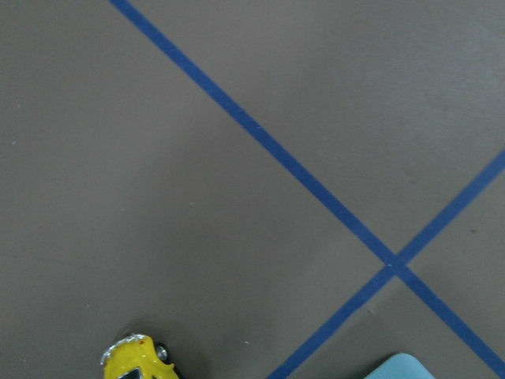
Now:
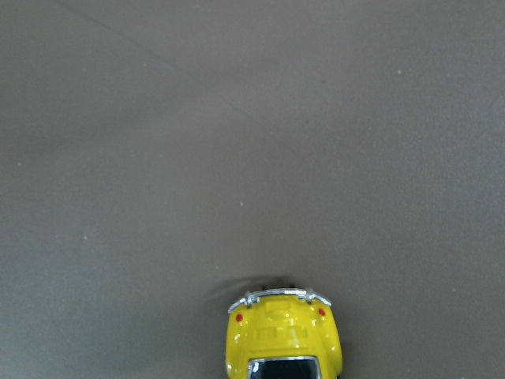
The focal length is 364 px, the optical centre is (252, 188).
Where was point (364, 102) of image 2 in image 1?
[169, 216]
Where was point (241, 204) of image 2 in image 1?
[128, 294]
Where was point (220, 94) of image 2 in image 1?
[95, 239]
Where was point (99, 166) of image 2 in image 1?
[46, 301]
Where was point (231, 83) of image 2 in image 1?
[98, 231]
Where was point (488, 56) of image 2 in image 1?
[220, 169]
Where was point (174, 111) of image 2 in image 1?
[75, 257]
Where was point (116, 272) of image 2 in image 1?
[75, 359]
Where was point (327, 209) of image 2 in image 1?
[173, 280]
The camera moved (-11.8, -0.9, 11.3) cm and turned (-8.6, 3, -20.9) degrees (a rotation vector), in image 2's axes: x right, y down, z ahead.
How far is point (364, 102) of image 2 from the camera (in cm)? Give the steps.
Same point in image 1: (169, 216)
Lens distortion: small
Corrected for the turn = (169, 216) rotated by (8.6, -3, 20.9) degrees = (154, 127)
Shift in x = 154 - 364 = -210 px
Pixels from centre = 154 - 252 = -98 px
Depth = (focal length · move right - pixels from centre · move ahead) / shift = (364 · (-11.8) - (-98) · 11.3) / (-210) = (-4295.2 - (-1107.4)) / (-210) = -3187.8 / (-210) = 15.2 cm
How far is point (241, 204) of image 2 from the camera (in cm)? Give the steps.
Same point in image 1: (128, 294)
Lens distortion: small
Corrected for the turn = (128, 294) rotated by (8.6, -3, 20.9) degrees = (90, 186)
Shift in x = 90 - 241 = -151 px
Pixels from centre = 90 - 252 = -162 px
Depth = (focal length · move right - pixels from centre · move ahead) / shift = (364 · (-11.8) - (-162) · 11.3) / (-151) = (-4295.2 - (-1830.6)) / (-151) = -2464.6 / (-151) = 16.3 cm
